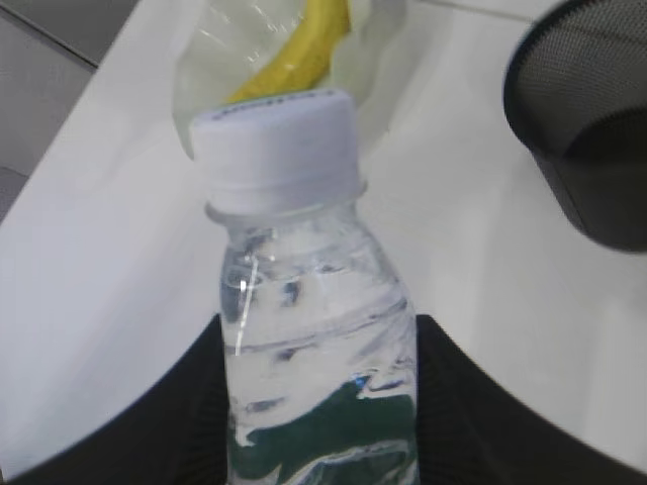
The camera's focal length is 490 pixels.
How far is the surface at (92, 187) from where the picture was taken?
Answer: Looks like 64.9 centimeters.
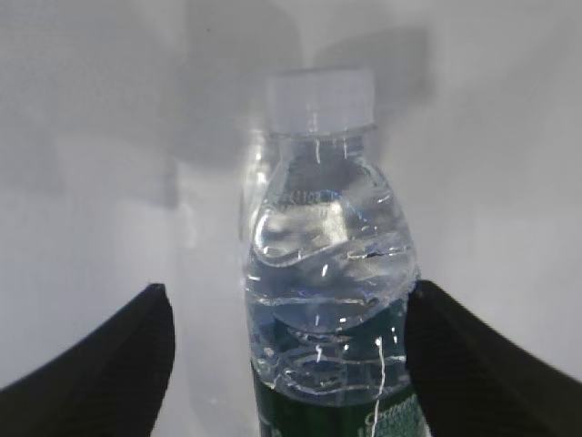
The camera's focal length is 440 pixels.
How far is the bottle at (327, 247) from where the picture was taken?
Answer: Looks like 13.4 centimeters.
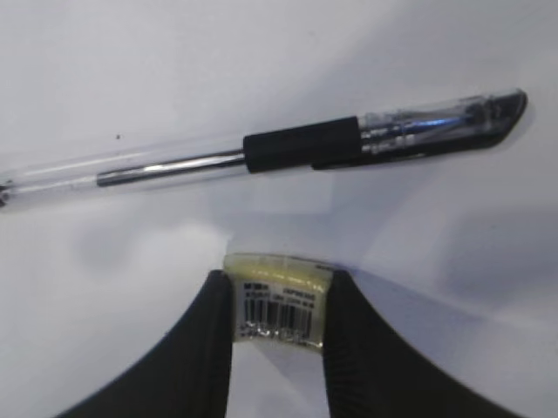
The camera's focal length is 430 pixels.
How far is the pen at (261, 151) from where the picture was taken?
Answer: Looks like 10.5 centimeters.
